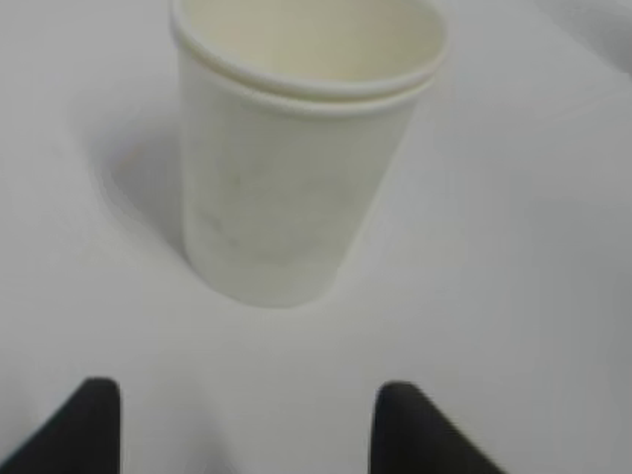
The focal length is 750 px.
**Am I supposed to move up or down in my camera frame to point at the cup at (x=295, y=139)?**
The answer is up.

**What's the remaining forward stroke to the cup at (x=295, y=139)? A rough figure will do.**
It's 66mm.

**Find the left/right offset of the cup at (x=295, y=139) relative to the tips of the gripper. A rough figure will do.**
Something like 10mm to the right.

